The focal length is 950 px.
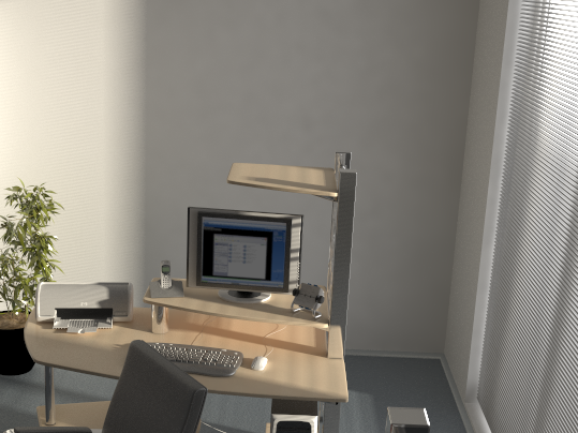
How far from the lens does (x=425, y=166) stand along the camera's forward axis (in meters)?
5.85

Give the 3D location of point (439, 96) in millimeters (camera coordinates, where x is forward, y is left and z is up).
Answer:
(5739, -907, 721)

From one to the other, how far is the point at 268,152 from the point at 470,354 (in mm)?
1722

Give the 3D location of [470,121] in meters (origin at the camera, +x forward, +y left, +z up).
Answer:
(5.69, -1.09, 0.57)

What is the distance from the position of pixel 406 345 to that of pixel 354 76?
69.5 inches

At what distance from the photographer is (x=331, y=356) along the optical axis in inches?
163

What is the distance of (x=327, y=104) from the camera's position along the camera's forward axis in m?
5.76

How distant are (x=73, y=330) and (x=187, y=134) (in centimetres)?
186

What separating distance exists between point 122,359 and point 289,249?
87 cm

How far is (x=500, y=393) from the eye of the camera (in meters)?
4.75

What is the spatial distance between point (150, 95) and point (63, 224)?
3.20ft

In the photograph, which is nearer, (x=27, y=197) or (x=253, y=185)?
(x=253, y=185)

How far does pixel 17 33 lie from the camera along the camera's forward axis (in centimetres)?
569

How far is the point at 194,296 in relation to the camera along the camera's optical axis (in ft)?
14.4

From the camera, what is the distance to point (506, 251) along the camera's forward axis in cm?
483

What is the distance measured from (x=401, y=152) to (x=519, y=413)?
2.01 metres

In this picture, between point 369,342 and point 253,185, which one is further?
point 369,342

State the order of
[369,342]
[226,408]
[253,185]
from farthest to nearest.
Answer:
[369,342], [226,408], [253,185]

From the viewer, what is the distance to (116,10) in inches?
222

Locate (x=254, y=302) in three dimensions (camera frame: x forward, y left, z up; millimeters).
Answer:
(4331, 155, -394)

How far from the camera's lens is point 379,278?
6.02 metres

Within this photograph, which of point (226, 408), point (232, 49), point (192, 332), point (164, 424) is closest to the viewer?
point (164, 424)

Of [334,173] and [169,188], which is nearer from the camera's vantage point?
[334,173]
